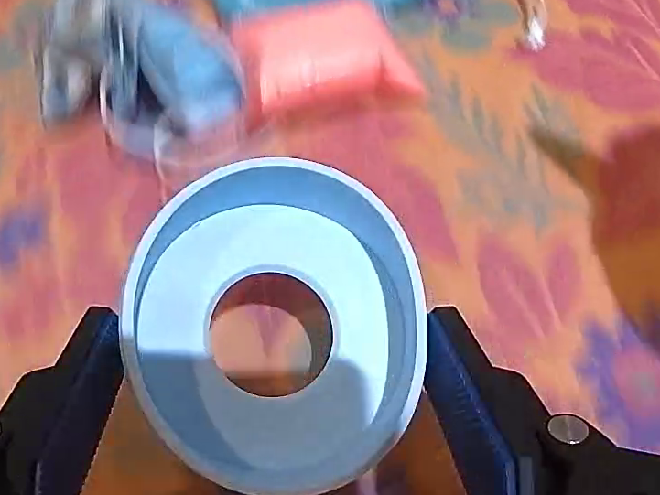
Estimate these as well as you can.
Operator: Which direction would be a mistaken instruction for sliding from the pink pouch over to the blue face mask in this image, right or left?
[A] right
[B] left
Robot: A
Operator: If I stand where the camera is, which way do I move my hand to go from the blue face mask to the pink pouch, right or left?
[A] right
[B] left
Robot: A
